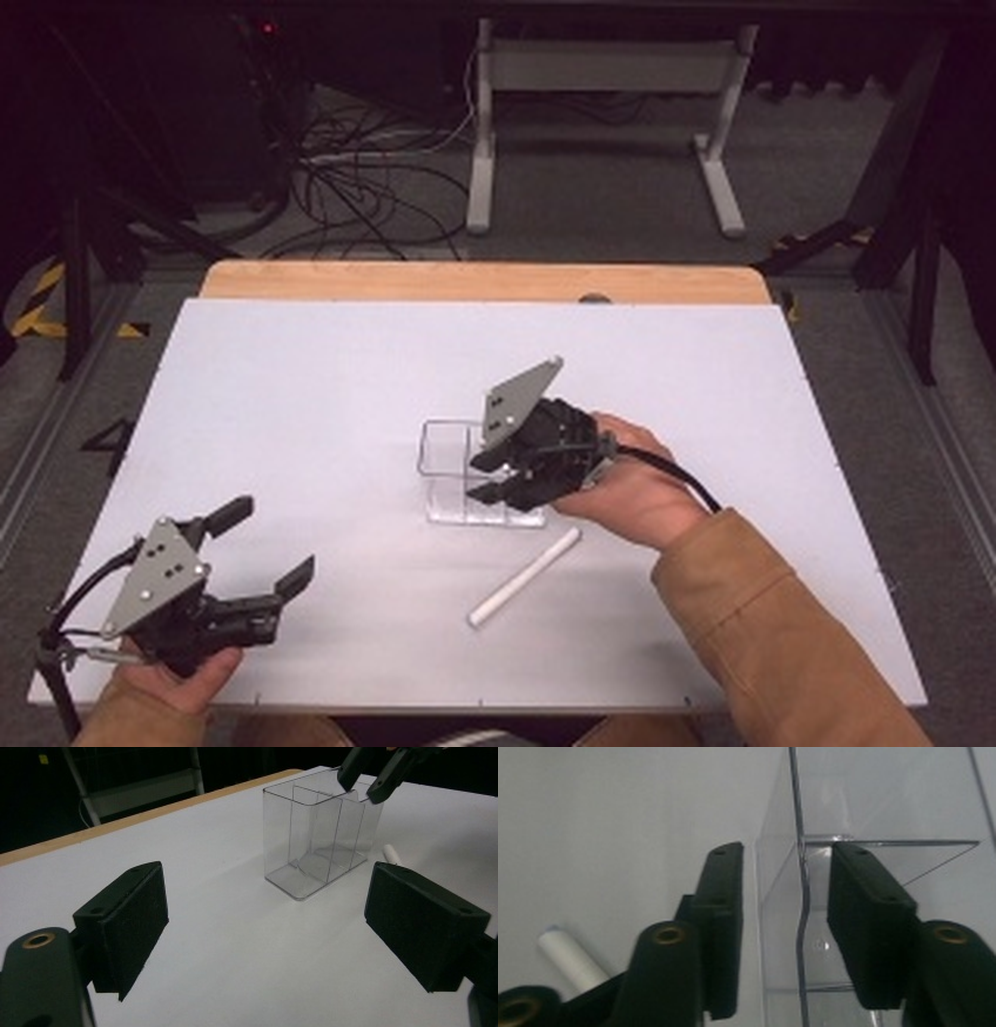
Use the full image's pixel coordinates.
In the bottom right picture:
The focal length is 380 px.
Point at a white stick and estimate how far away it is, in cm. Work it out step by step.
Position in the image: (572, 958)
Edges: (559, 971), (583, 949)
Apparent size = sqrt((583 - 559)**2 + (971 - 949)**2) = 33 px
True size ~ 1.4 cm
Depth = focal length * true size / apparent size = 380 * 1.4 / 33 = 16.1 cm
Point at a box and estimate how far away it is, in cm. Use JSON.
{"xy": [882, 789], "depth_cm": 23.9}
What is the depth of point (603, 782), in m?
0.219
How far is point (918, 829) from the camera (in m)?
0.231
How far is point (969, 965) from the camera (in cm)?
6.2
